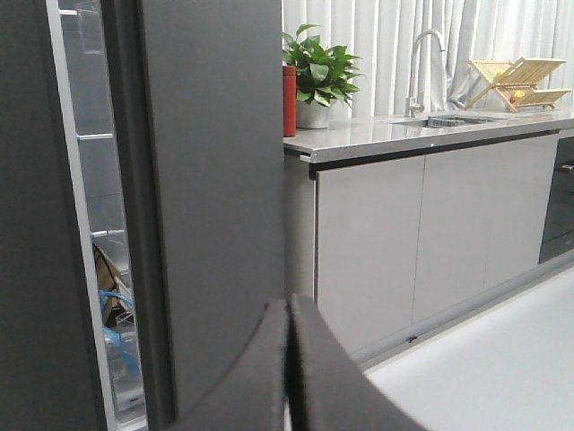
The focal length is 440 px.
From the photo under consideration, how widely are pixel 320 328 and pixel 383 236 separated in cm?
148.5

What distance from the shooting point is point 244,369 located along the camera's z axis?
0.079 metres

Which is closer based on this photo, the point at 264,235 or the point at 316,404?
the point at 316,404

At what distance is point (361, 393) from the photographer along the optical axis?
0.239 feet

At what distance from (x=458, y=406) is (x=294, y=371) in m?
1.432

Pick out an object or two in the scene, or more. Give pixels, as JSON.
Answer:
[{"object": "red cup", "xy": [289, 100]}, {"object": "potted plant", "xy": [318, 81]}, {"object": "tap", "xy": [413, 104]}, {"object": "wooden dish rack", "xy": [520, 75]}]

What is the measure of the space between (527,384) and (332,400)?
1606mm

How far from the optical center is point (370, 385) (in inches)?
2.92

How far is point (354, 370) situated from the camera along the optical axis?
79 millimetres

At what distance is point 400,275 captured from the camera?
1647 millimetres

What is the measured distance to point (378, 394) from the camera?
0.072 meters

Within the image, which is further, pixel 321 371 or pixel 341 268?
pixel 341 268

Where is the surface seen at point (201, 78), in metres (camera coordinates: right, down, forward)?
(-0.164, -0.235, 0.812)

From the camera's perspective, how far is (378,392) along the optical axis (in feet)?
0.236

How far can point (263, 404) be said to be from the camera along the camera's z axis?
2.70 inches

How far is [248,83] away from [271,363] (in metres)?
0.873

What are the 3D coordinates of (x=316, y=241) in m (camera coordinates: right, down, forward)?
(0.077, 0.105, 1.326)

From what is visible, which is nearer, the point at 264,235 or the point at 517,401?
the point at 264,235
